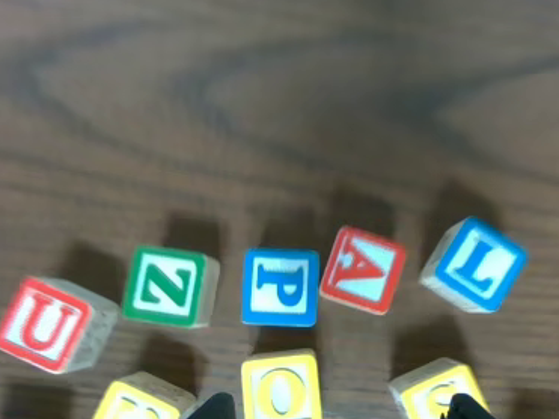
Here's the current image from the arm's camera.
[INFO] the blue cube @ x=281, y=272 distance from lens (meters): 0.20
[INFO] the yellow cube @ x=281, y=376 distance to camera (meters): 0.19
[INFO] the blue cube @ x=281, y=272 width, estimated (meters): 0.03
